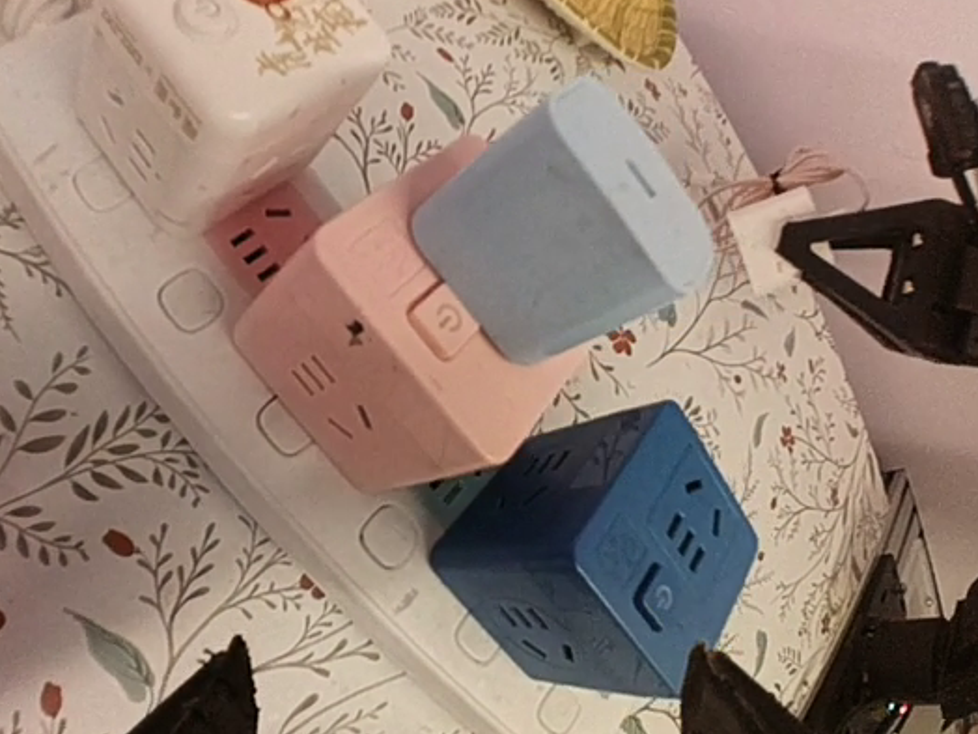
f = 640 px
Claim one: the white cube at <223, 47> sits left of the blue cube at <596, 553>. Claim two: the white cube at <223, 47> sits right of the blue cube at <596, 553>. Which claim is false, the second claim or the first claim? The second claim
Wedging a spacer between the light-blue adapter at <558, 225> and the white strip at <137, 247>, should it be placed just right or left of the white strip at <137, 247> in the image? Right
Between the light-blue adapter at <558, 225> and the pink cube at <381, 367>, which has the smaller pixel column number, counting from the image's left edge: the pink cube at <381, 367> or the light-blue adapter at <558, 225>? The pink cube
If a divider were set up midway between the white strip at <137, 247> and the blue cube at <596, 553>, which compartment would the blue cube at <596, 553> end up in, from the camera's view: left or right? Right
